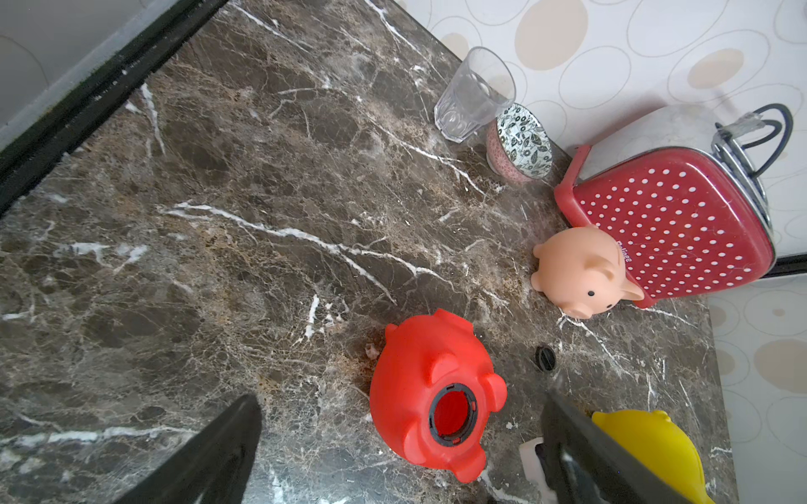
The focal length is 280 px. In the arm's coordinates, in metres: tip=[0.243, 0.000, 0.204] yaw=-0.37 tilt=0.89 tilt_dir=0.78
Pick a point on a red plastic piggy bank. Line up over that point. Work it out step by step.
Red plastic piggy bank: pixel (438, 389)
Where the gripper would land: (305, 374)
Error right in the picture ≈ 0.082 m
Error up in the picture ≈ -0.007 m
Picture right, in the arm's axes = (cos(yaw), sin(yaw)) = (cos(-0.37), sin(-0.37)) = (0.932, -0.362)
Picture up, in the arm's axes = (-sin(yaw), cos(yaw)) = (0.362, 0.932)
Move = error right · picture right + error up · picture up = 0.082 · (0.932, -0.362) + (-0.007) · (0.362, 0.932) = (0.074, -0.036) m
Target = tip + move = (0.243, 0.000) + (0.074, -0.036) = (0.317, -0.036) m
Distance to move = √(0.074² + (-0.036)²) = 0.082 m
Lined up to begin with (within 0.02 m)? 0.082 ≥ 0.02, so no
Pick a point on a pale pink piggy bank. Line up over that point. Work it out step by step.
Pale pink piggy bank: pixel (581, 279)
Where the gripper would land: (305, 374)
Error right in the picture ≈ 0.317 m
Error up in the picture ≈ 0.100 m
Picture right, in the arm's axes = (cos(yaw), sin(yaw)) = (cos(-0.37), sin(-0.37)) = (0.932, -0.362)
Picture up, in the arm's axes = (-sin(yaw), cos(yaw)) = (0.362, 0.932)
Move = error right · picture right + error up · picture up = 0.317 · (0.932, -0.362) + 0.100 · (0.362, 0.932) = (0.332, -0.022) m
Target = tip + move = (0.243, 0.000) + (0.332, -0.022) = (0.575, -0.022) m
Distance to move = √(0.332² + (-0.022)²) = 0.333 m
Lined up to begin with (within 0.02 m)? 0.333 ≥ 0.02, so no
